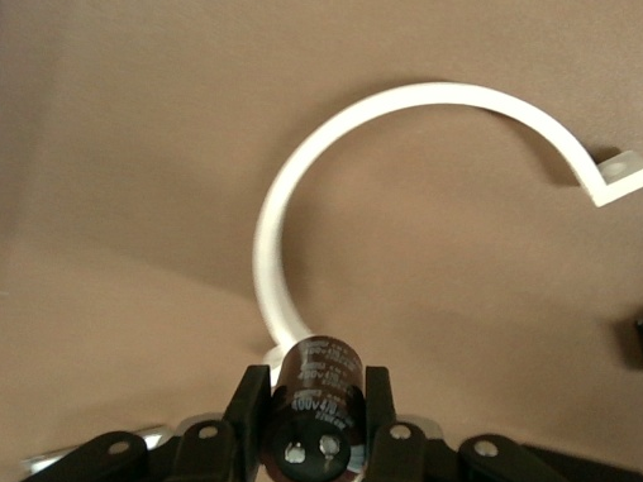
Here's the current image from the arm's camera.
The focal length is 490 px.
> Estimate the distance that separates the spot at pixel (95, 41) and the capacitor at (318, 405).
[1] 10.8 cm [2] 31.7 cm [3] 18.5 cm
3
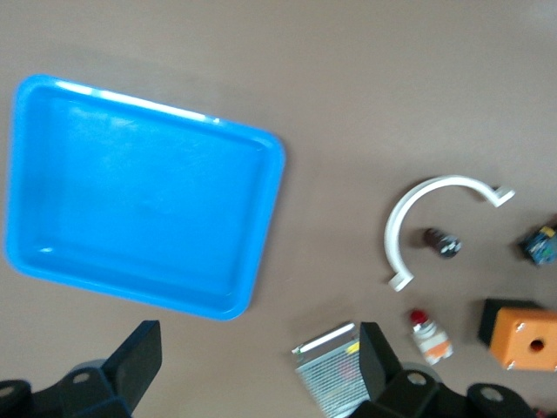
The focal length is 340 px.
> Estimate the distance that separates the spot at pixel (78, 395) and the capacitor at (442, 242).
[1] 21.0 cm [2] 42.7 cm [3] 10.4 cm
2
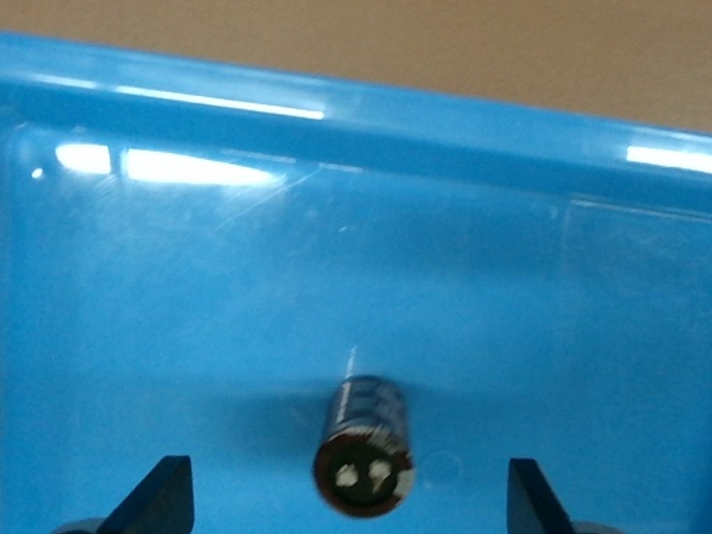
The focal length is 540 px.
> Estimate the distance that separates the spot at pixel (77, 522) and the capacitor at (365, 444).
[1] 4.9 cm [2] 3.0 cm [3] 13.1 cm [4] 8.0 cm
3
